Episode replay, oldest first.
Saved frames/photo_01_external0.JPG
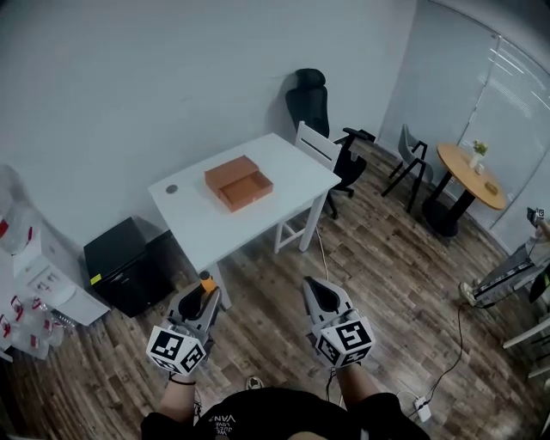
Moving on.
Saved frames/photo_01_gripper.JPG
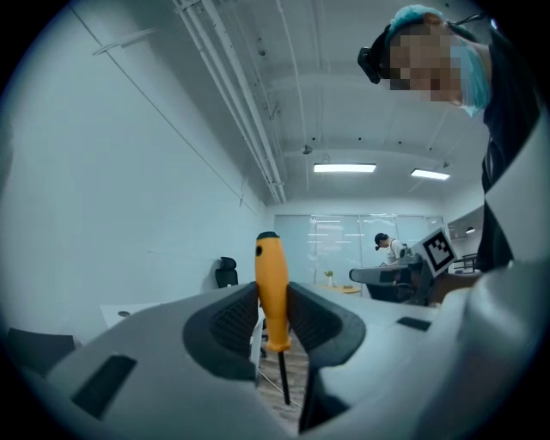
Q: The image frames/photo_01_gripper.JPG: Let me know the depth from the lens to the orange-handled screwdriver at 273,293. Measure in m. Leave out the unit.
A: 0.10
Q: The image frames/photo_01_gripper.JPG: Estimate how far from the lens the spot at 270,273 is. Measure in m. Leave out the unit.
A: 0.10
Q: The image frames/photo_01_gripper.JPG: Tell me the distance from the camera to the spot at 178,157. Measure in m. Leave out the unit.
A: 0.99
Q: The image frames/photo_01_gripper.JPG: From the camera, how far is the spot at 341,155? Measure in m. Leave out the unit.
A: 2.62
